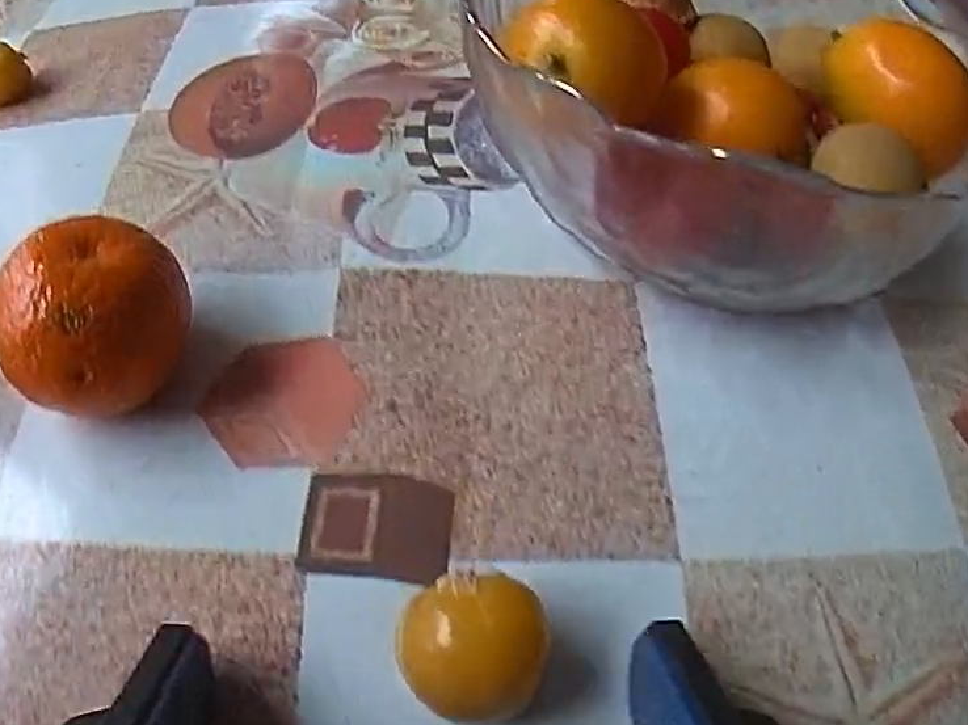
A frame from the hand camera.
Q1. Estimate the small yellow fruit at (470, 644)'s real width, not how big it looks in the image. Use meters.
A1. 0.021 meters

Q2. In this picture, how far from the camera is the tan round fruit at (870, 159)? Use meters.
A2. 0.128 meters

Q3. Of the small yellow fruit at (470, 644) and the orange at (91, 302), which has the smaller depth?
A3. the small yellow fruit

